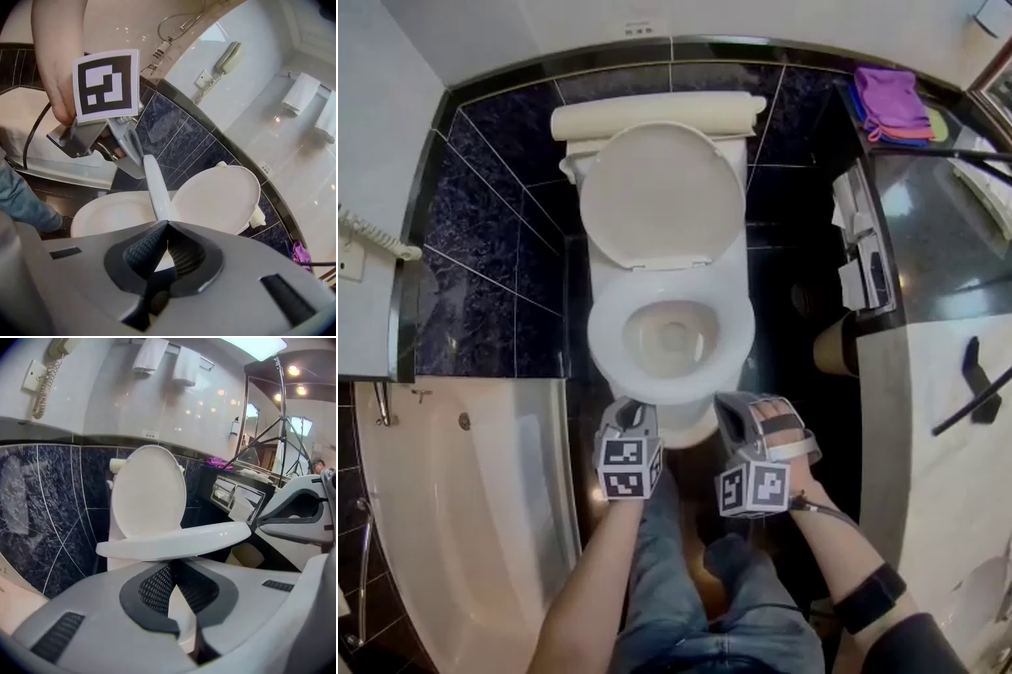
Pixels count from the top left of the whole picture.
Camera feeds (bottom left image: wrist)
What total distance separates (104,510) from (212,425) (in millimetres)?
1003

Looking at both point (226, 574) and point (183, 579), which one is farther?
point (183, 579)

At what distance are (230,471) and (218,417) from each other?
1.582ft

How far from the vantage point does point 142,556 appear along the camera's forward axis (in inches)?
3.57

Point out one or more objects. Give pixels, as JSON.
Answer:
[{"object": "white band", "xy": [178, 537]}]

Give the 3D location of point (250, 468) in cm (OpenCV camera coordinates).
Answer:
(73.0, -33.3, 69.2)

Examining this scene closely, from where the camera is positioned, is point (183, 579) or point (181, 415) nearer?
point (183, 579)

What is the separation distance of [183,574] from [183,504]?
17.30 inches

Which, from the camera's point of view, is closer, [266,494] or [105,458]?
[266,494]

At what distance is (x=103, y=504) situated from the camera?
0.625 metres

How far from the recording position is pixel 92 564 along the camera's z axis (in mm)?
588

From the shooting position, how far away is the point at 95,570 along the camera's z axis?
59.6 centimetres

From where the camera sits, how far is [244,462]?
0.716m

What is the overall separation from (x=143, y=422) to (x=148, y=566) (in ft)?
2.202

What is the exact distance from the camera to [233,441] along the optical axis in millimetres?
671

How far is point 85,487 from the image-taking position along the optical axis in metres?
0.537

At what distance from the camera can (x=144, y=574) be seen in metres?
0.073

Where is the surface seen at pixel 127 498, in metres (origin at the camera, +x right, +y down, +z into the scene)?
(-0.178, -0.033, 0.424)
